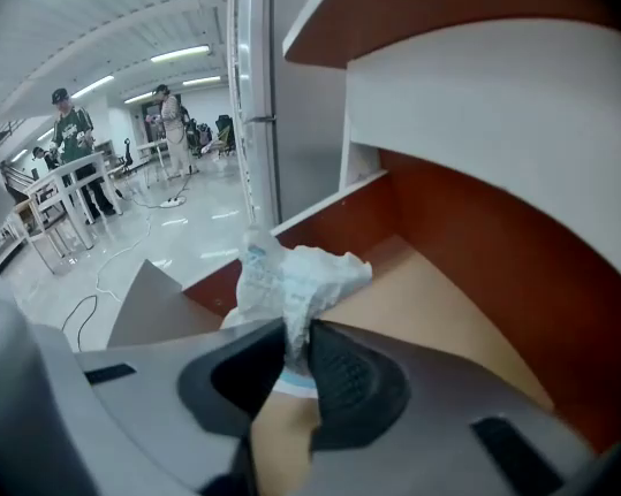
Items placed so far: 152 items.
1. How far does the open desk drawer near x=437, y=306 lie from the point of view of this shot (inches)?
6.1
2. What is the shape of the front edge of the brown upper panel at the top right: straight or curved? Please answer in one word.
Curved
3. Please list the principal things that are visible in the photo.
The photo shows a gripper, a crumpled white item, brown and white furniture, people, tables, chairs, cables and ceiling lights.
4. farther from camera: the spot at x=311, y=130 than the spot at x=385, y=151?
yes
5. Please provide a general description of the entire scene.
A gripper with dark pads holds a crumpled white item with pale blue markings at a reddish-brown and white piece of furniture. In the background, people stand near white tables and chairs in a bright room with a glossy floor. Long ceiling lights illuminate the space.
6. Which one is closer up, the spot at x=191, y=360 or the spot at x=326, y=204?
spot at x=191, y=360
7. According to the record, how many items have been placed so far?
152 items
8. Let me check the distance from the open desk drawer near x=437, y=306 to the spot at x=353, y=123. In inches, please.
7.7
